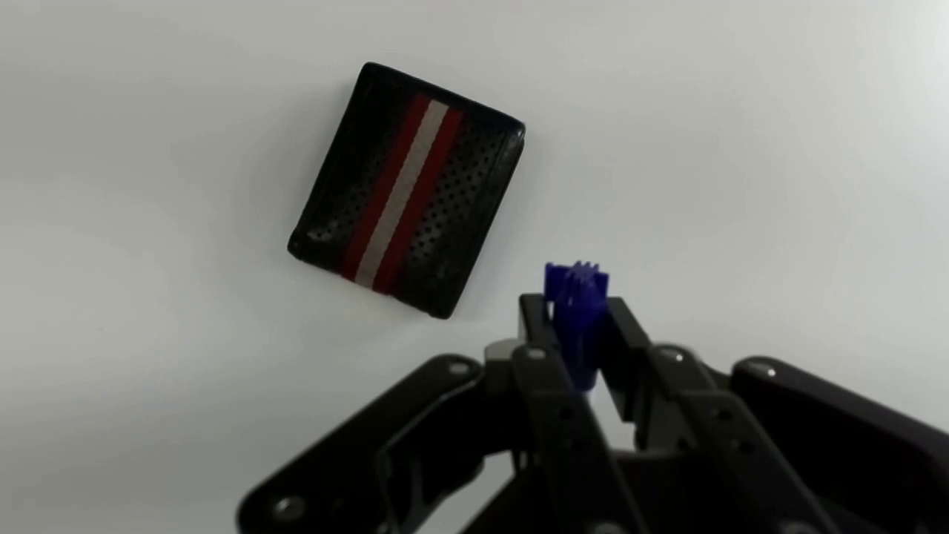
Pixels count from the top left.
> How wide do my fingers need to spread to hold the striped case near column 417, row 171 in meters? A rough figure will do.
I'd estimate 0.09 meters.
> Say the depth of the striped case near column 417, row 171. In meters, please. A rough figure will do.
Roughly 0.26 meters.
